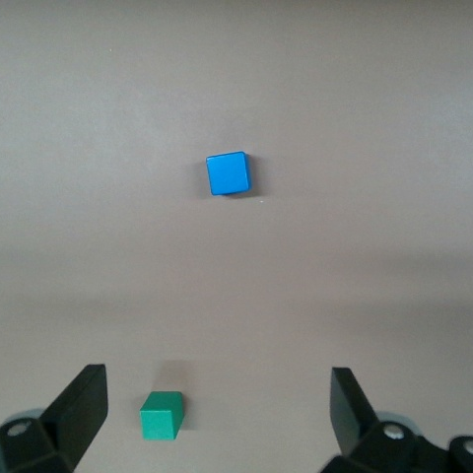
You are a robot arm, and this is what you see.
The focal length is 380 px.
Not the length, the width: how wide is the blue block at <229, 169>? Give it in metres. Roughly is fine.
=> 0.05 metres
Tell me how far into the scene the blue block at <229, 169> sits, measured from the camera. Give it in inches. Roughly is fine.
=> 19 inches
